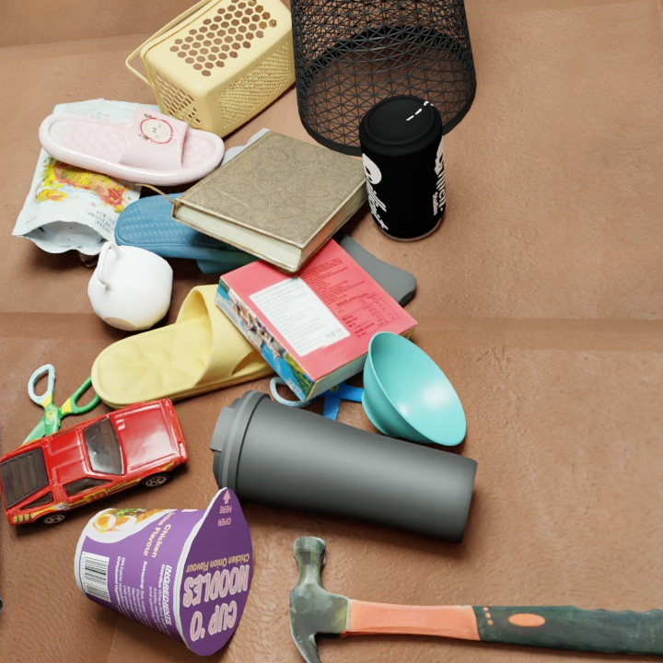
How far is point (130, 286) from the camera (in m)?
0.867
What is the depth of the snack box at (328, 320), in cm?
82.8
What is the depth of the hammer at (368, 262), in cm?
95.0
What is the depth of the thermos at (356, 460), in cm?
74.2
